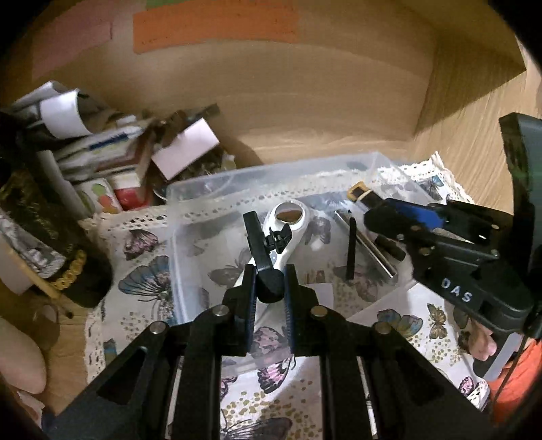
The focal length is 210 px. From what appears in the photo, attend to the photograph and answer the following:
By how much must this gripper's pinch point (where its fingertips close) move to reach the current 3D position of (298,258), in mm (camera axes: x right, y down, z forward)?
(29, 7, 81)

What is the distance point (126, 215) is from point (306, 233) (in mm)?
202

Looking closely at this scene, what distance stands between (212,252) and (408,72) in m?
0.456

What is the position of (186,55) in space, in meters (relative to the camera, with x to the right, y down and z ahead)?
(-0.103, -0.198, 0.177)

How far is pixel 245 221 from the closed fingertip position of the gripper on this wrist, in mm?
37

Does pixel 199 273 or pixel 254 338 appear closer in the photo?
pixel 254 338

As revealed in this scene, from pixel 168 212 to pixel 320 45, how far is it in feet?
0.945

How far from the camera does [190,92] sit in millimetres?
216

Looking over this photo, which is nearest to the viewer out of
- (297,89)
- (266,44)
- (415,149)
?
(266,44)

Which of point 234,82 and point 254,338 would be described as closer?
point 254,338

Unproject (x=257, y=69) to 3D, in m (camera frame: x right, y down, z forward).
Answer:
(-0.017, -0.196, 0.221)

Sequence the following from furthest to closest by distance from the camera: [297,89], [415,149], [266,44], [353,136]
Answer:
[415,149]
[353,136]
[297,89]
[266,44]

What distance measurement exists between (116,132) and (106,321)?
181mm

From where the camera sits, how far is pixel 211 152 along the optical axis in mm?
243

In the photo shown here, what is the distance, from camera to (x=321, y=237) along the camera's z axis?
23.4 cm

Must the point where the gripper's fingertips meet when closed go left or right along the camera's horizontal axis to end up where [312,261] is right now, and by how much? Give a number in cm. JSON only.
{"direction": "right", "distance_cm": 4.3}

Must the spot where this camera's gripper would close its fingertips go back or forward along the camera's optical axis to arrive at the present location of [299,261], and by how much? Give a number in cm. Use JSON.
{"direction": "forward", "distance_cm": 7.9}

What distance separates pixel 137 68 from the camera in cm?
16.3

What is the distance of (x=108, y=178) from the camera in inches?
5.98

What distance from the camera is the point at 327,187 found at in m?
0.293

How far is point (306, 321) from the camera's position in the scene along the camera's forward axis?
0.231ft

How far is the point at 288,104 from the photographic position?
272 millimetres

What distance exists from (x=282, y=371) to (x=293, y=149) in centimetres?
31.0

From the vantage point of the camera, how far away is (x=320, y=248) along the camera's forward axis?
0.223 m

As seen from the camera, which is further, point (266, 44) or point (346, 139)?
point (346, 139)

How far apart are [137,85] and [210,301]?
0.267 metres

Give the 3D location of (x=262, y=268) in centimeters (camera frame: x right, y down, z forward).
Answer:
(-0.5, 2.7, 11.1)
